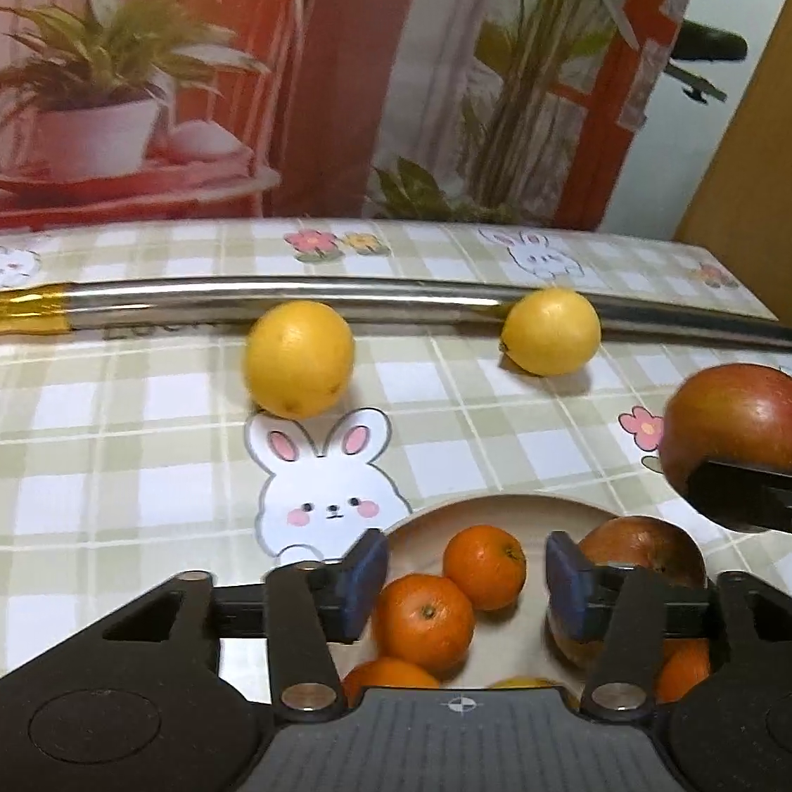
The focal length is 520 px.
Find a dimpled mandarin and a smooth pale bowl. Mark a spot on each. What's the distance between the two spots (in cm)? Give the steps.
Dimpled mandarin: at (485, 567), depth ≈ 18.2 cm
Smooth pale bowl: at (417, 530), depth ≈ 19.5 cm
Difference in the image plane ≈ 2.8 cm
Depth difference = 19.5 − 18.2 = 1.3 cm
Straight-line distance = √(difference in the image plane² + depth difference²) = √(2.8² + 1.3²) = 3.1 cm
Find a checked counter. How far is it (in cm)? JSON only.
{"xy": [86, 477], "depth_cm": 18.6}
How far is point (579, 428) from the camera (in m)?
0.296
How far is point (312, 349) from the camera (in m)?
0.222
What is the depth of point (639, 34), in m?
0.532
